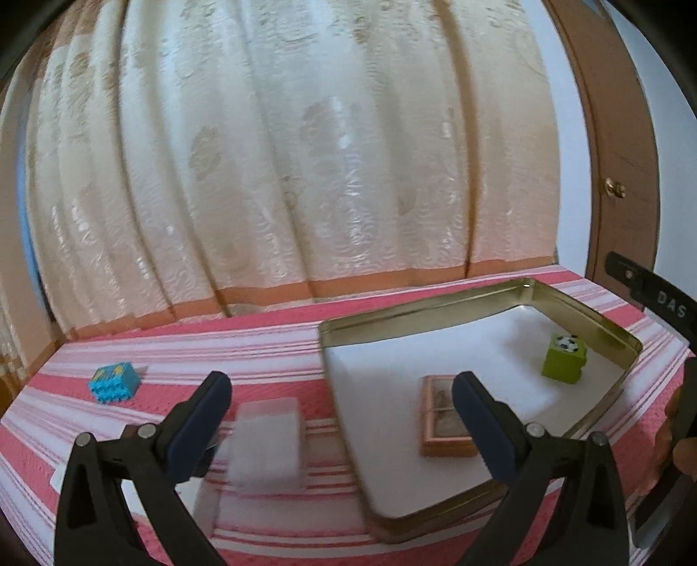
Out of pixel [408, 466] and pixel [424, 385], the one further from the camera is pixel [424, 385].
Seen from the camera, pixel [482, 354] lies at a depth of 25 cm.
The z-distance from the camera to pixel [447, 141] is 32 cm.
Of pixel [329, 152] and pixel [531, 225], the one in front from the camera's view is pixel [329, 152].
